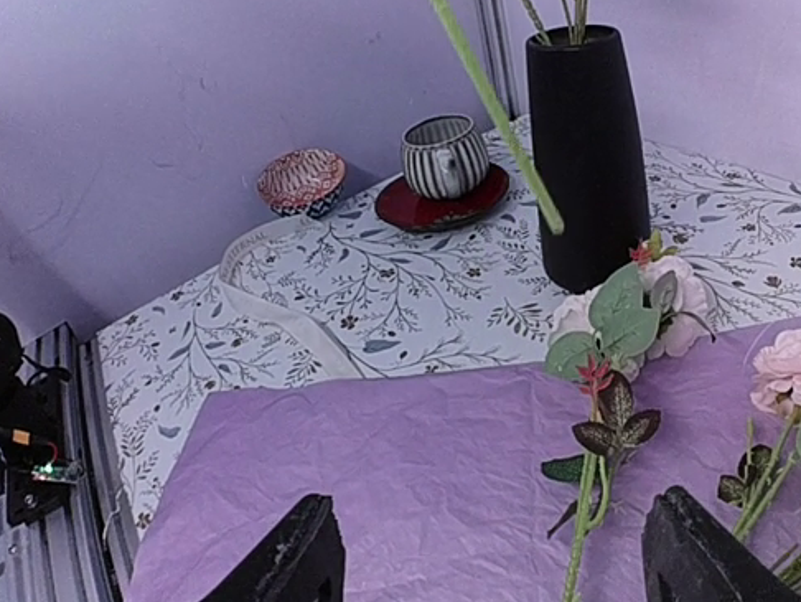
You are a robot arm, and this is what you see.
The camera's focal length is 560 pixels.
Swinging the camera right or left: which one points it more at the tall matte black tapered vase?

right

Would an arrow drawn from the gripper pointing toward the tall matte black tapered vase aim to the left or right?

right

